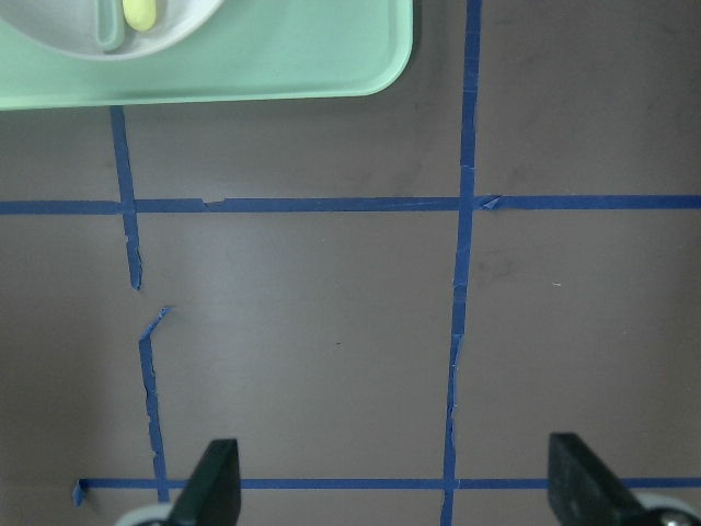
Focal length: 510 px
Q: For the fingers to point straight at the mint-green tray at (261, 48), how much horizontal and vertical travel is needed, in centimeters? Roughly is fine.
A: The offset is 7 cm to the left and 18 cm up.
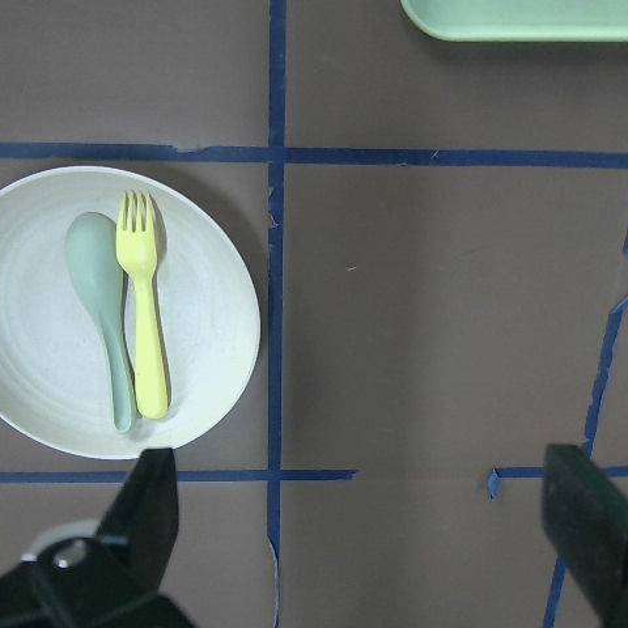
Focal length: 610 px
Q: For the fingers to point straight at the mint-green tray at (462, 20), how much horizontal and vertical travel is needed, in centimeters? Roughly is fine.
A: The offset is 7 cm to the right and 17 cm up.
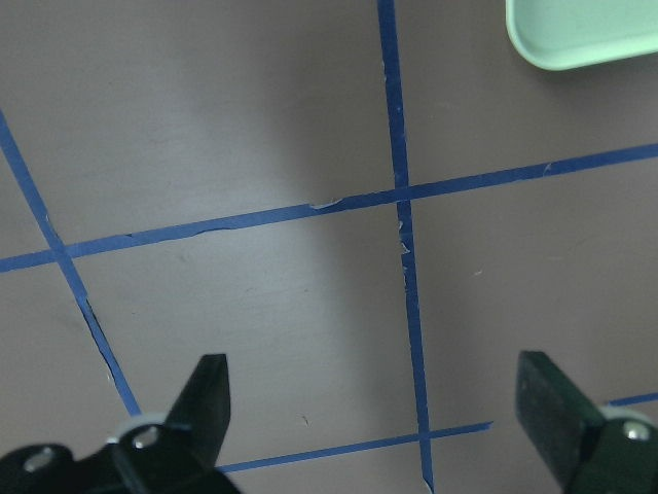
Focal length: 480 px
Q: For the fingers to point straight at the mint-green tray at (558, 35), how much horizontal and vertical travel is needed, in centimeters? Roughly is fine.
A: The offset is 12 cm to the right and 14 cm up.
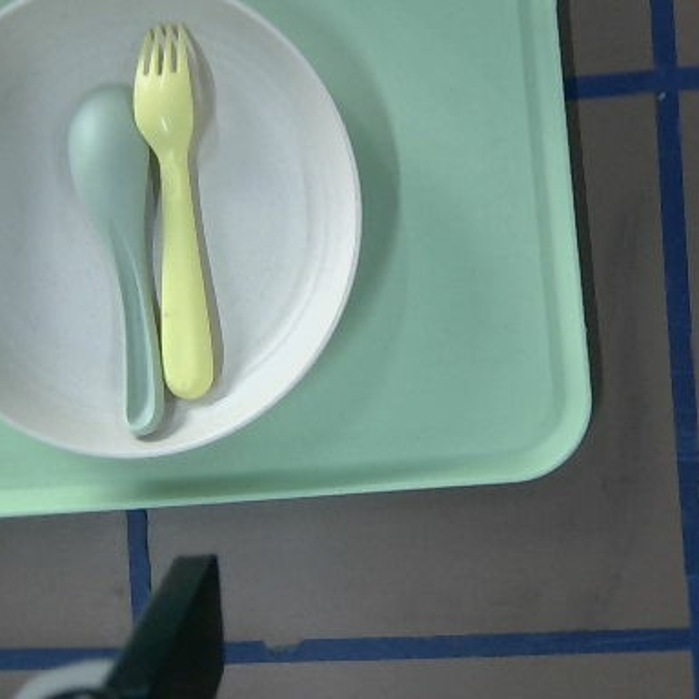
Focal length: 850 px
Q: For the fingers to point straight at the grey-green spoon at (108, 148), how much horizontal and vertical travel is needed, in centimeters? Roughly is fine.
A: The offset is 14 cm to the left and 9 cm up.
